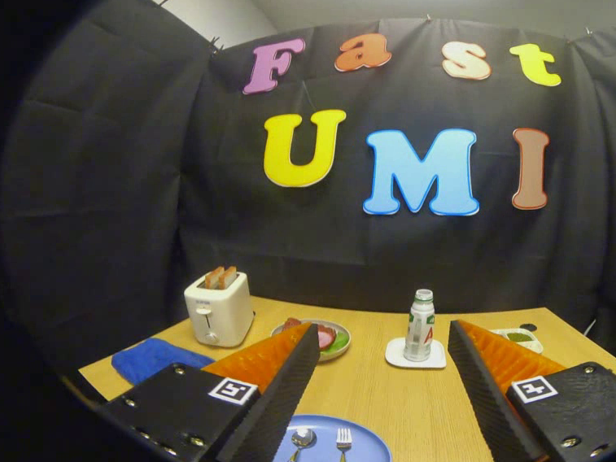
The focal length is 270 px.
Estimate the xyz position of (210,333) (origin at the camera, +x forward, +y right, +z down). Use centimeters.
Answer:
(57.1, -25.3, 27.5)

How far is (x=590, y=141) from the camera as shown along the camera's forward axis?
0.436 meters

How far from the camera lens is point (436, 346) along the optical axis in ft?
1.759

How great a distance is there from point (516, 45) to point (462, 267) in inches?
38.79

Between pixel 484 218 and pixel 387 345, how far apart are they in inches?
19.92

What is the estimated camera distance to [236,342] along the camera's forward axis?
1.950 feet

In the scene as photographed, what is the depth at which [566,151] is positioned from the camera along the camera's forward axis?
0.510m

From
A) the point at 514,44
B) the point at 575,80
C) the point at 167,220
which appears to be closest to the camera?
the point at 575,80

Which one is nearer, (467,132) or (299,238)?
(467,132)

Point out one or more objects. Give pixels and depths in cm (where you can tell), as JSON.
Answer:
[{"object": "bench", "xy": [414, 406], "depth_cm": 34.7}, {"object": "blue plate", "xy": [365, 459]}]

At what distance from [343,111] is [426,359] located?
2.814 feet

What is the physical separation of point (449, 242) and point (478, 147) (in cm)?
35.3

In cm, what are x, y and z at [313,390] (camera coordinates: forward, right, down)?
(43.0, -1.6, 35.0)

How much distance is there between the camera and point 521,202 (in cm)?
60.9

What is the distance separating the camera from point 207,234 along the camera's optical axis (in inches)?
41.43

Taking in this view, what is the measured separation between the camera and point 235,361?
0.109 meters

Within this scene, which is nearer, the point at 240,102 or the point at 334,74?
the point at 334,74

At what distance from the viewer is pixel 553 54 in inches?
17.29
